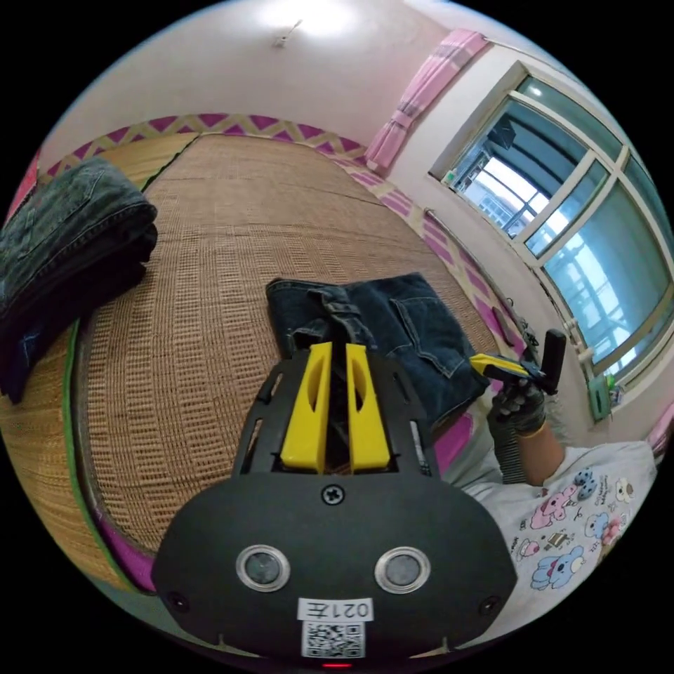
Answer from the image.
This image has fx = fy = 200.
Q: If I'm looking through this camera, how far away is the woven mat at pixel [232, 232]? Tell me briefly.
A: The distance between the lens and the woven mat at pixel [232, 232] is 31.6 centimetres.
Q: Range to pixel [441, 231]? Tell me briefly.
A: The camera is separated from pixel [441, 231] by 109.5 centimetres.
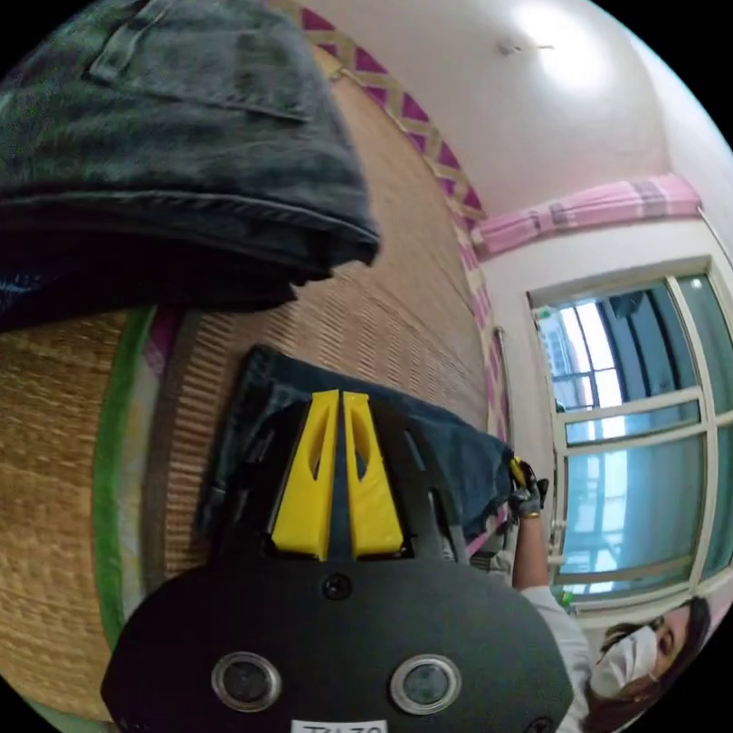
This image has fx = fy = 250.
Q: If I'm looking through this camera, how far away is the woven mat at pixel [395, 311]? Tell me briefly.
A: The distance between the lens and the woven mat at pixel [395, 311] is 44.3 centimetres.
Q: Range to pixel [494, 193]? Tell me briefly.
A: The camera is separated from pixel [494, 193] by 158.5 centimetres.
